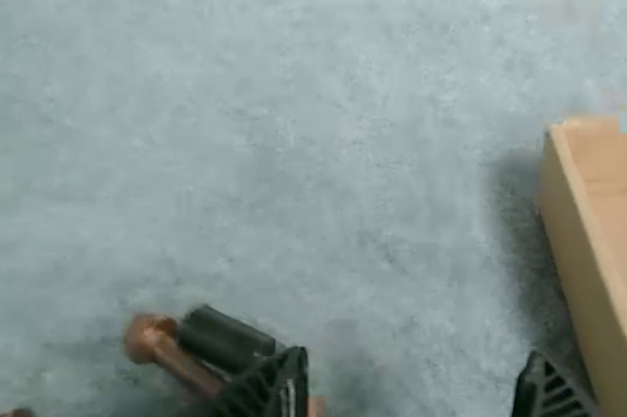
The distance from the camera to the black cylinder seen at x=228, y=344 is 20 centimetres.
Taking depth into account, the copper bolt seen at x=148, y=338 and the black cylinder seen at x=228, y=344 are 3 centimetres apart.
